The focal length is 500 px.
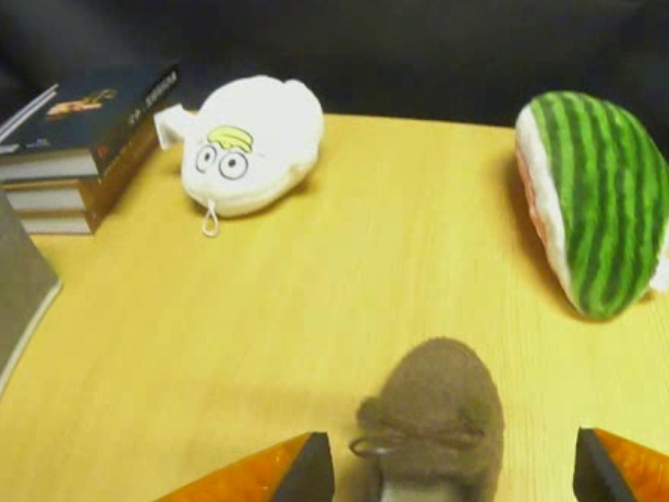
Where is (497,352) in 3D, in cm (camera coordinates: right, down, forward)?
(12.7, 9.3, 37.3)

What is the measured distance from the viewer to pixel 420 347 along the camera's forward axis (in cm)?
33.0

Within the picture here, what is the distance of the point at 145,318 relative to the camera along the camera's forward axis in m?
0.449

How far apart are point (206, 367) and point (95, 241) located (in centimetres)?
26.0

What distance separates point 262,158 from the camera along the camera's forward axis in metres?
0.511

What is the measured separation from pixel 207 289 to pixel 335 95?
51.4cm

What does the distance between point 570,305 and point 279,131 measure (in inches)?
13.97

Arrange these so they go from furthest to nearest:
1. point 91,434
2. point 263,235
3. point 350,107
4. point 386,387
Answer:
1. point 350,107
2. point 263,235
3. point 91,434
4. point 386,387

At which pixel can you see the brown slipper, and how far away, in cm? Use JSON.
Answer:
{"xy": [423, 489], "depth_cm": 23.9}

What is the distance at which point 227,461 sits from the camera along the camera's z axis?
33.1 centimetres

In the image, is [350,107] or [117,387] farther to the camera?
[350,107]

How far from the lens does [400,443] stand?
25.7cm

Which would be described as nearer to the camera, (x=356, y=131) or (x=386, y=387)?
(x=386, y=387)

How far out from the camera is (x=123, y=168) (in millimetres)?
603

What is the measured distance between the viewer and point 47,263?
47.6 cm

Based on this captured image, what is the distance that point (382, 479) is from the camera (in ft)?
0.811

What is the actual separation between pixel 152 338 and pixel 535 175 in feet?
1.256

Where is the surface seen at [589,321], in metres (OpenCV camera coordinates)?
(0.213, 0.071, 0.380)
